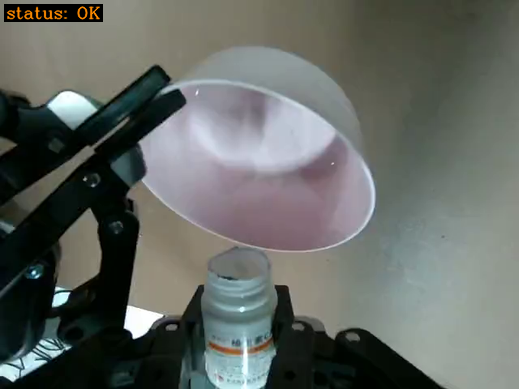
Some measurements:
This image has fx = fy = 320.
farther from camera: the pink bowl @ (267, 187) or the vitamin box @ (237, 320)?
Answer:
pink bowl
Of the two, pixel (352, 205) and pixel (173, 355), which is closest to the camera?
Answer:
pixel (173, 355)
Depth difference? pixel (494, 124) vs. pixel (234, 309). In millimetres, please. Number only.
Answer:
166
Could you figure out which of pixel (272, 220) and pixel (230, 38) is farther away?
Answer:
pixel (230, 38)
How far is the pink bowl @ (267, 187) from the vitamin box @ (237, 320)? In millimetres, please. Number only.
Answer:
101
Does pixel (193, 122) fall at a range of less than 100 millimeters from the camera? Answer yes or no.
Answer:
no
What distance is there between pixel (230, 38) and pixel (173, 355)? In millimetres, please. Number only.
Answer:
296
